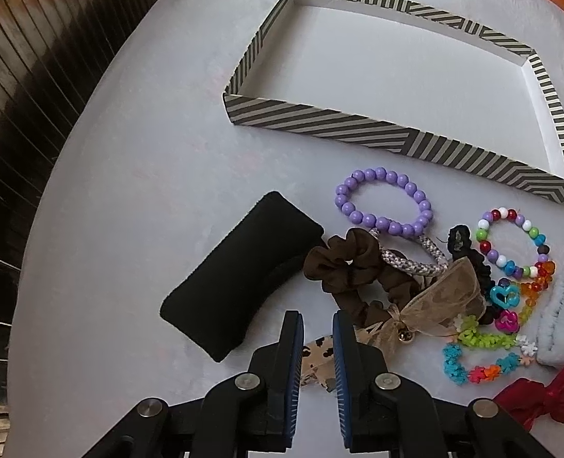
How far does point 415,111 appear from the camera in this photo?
26.0cm

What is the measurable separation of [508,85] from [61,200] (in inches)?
19.43

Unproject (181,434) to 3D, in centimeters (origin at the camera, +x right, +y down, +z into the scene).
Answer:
(-2.7, 5.1, 6.6)

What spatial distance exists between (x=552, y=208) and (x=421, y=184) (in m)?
0.146

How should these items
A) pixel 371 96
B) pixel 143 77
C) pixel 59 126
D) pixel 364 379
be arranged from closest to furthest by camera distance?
pixel 364 379 → pixel 371 96 → pixel 143 77 → pixel 59 126

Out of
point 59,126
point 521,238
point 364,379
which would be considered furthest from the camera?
point 59,126

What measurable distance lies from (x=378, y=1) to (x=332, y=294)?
1.133 feet

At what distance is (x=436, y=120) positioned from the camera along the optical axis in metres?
0.256

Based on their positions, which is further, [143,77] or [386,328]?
[143,77]

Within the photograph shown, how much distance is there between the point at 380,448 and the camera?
0.208ft

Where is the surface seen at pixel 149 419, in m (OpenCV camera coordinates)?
(-0.035, 0.047, 0.064)

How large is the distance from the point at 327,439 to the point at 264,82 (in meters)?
0.295

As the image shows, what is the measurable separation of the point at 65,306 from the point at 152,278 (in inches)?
3.46

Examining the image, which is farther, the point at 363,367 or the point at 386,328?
the point at 386,328

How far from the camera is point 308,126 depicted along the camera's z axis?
23.9cm

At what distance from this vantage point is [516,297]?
0.173m

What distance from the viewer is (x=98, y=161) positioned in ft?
0.839

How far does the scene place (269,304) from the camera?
204 mm

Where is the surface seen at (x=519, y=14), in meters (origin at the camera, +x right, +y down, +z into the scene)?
(0.347, -0.337, 0.296)

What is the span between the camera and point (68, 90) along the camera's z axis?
0.355 metres

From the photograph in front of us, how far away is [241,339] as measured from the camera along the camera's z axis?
0.189 meters

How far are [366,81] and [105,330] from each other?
0.311 metres

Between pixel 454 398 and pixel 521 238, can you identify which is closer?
pixel 454 398
